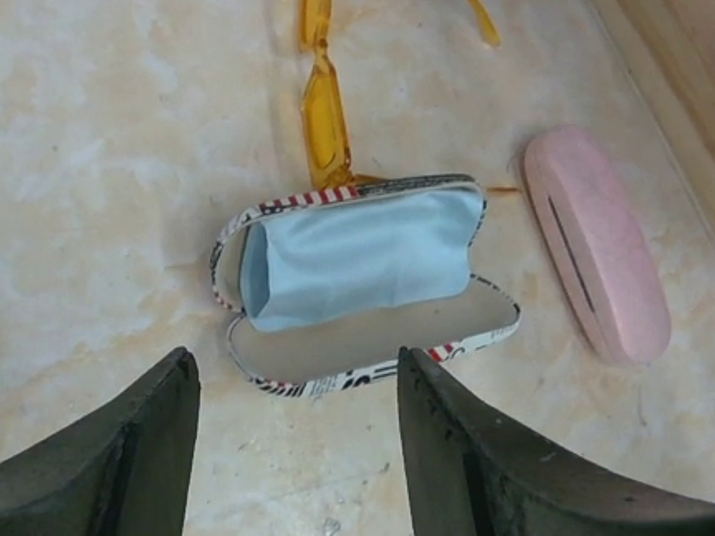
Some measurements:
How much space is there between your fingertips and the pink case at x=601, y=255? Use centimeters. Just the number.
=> 30
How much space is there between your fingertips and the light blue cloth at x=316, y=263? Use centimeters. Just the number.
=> 17
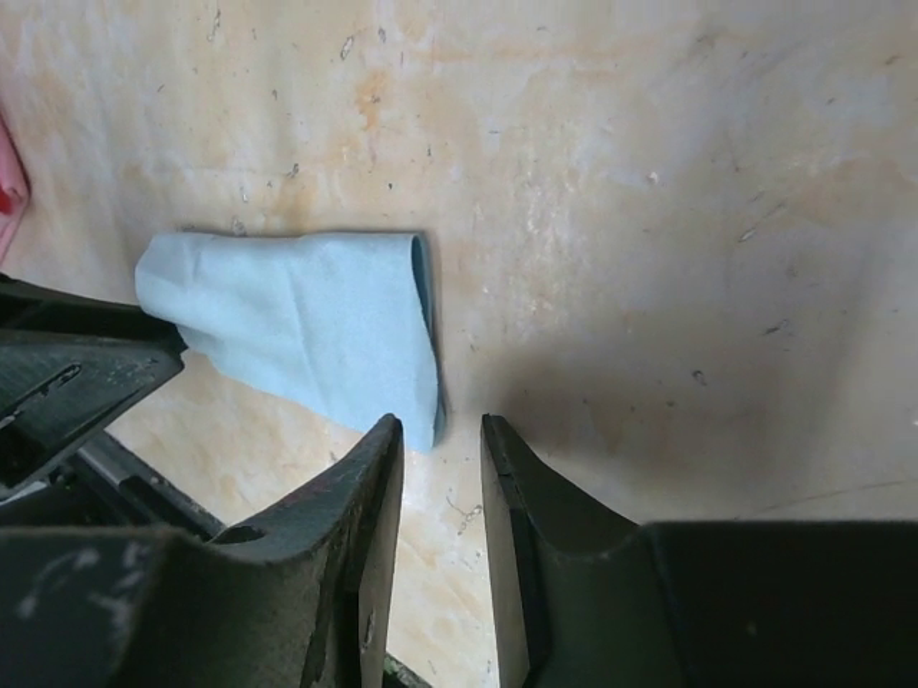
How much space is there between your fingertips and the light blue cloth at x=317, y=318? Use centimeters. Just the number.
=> 6
